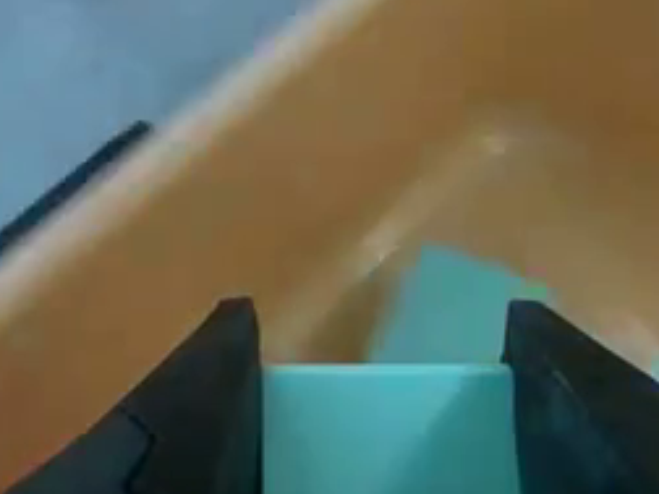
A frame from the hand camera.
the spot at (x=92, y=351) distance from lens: 14.3 cm
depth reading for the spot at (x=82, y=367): 14.5 cm
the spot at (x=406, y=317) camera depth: 15.2 cm
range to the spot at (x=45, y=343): 12.9 cm
